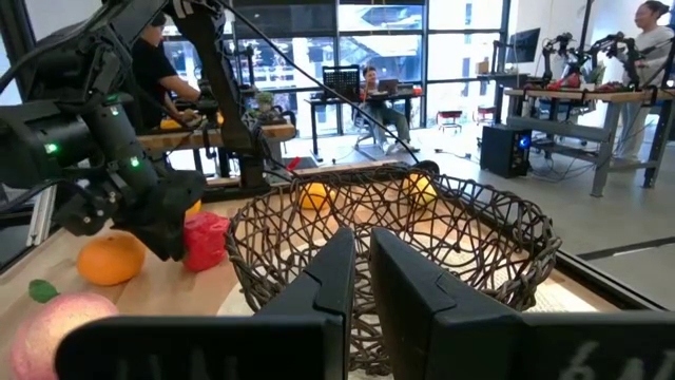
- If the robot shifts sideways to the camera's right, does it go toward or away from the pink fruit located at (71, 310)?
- away from
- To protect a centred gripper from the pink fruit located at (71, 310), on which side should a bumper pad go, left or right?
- left
